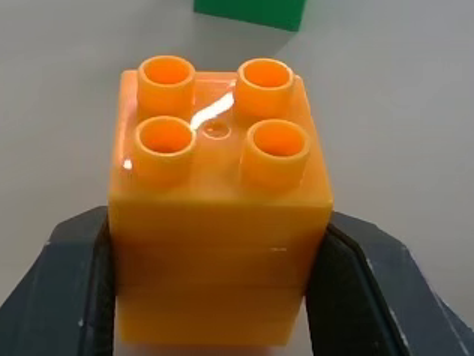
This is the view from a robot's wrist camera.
- How far off is the orange cube from whoever took this picture? I need it in centimeters.
- 8.5cm
- Quick check: width of the orange cube? I need it in centimeters.
- 3.1cm
- Please tell me how long the orange cube is. I need it in centimeters.
- 4.7cm
